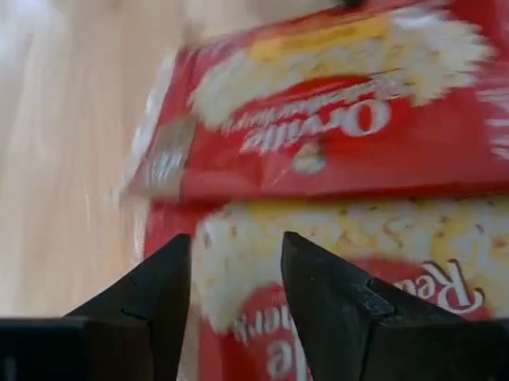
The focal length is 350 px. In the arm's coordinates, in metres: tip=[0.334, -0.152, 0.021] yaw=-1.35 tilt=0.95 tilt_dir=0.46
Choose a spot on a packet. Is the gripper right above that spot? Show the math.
Packet: at (453, 248)
Spot straight below the gripper: (249, 269)
Offset right in the image ≈ 0.062 m
Offset up in the image ≈ -0.003 m
Image right, in the arm's axes = (cos(yaw), sin(yaw)) = (cos(-1.35), sin(-1.35)) = (0.219, -0.976)
Image up, in the arm's axes = (-sin(yaw), cos(yaw)) = (0.976, 0.219)
Move = offset right × image right + offset up × image up = 0.062 × (0.219, -0.976) + (-0.003) × (0.976, 0.219) = (0.011, -0.061) m
Target = tip + move = (0.334, -0.152) + (0.011, -0.061) = (0.345, -0.213) m
Distance to move = √(0.011² + (-0.061)²) = 0.062 m
Lined up (within 0.02 m)? 0.062 ≥ 0.02, so no
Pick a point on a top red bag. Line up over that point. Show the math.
Top red bag: at (375, 101)
Spot straight below the gripper: (249, 269)
Offset right in the image ≈ 0.056 m
Offset up in the image ≈ 0.061 m
Image right, in the arm's axes = (cos(yaw), sin(yaw)) = (cos(-1.35), sin(-1.35)) = (0.219, -0.976)
Image up, in the arm's axes = (-sin(yaw), cos(yaw)) = (0.976, 0.219)
Move = offset right × image right + offset up × image up = 0.056 × (0.219, -0.976) + 0.061 × (0.976, 0.219) = (0.072, -0.041) m
Target = tip + move = (0.334, -0.152) + (0.072, -0.041) = (0.406, -0.193) m
Distance to move = √(0.072² + (-0.041)²) = 0.083 m
Lined up to begin with (within 0.02 m)? 0.083 ≥ 0.02, so no
